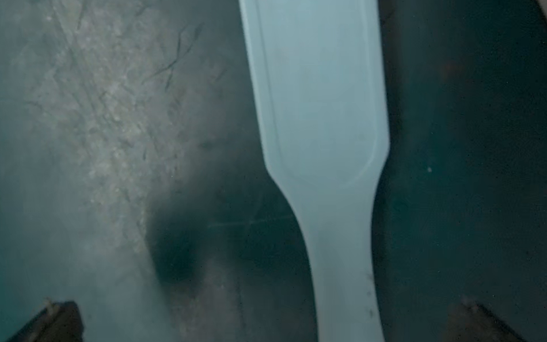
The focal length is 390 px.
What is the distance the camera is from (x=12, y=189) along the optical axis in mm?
126

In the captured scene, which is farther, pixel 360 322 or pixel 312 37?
pixel 360 322

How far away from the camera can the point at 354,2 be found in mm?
108

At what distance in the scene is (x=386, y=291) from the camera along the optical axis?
0.134 m

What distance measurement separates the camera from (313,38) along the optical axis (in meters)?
0.110

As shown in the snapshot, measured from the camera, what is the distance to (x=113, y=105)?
0.119 metres

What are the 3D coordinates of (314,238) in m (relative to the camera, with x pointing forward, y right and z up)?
(0.126, 0.012, -0.019)

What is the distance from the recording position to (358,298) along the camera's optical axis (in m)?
0.131

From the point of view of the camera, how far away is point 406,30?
11.7cm

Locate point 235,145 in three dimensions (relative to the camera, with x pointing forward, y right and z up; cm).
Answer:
(12.4, -1.2, 0.8)

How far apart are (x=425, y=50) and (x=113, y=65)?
3.82 inches

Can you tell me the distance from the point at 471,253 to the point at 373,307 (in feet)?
0.114

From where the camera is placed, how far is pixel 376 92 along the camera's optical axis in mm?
115

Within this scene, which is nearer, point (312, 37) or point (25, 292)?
point (312, 37)

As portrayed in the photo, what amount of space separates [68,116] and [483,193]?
13.3 cm

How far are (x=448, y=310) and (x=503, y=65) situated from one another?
7.4 centimetres

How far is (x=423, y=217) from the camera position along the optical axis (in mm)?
129

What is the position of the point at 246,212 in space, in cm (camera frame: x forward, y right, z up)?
(12.9, -0.9, -1.2)

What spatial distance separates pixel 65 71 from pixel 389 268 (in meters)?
0.119
